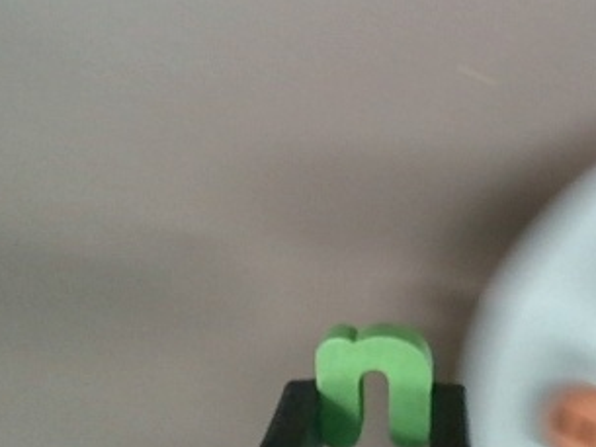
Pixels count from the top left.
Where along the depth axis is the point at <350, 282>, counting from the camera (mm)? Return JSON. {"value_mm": 251}
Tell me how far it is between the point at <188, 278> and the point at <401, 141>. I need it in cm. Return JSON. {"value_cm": 8.2}
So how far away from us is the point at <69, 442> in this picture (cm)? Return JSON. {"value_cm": 27.7}
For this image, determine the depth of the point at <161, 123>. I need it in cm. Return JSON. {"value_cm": 24.4}
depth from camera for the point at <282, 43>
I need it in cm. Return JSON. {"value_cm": 23.3}
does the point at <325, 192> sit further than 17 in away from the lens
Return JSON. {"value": false}
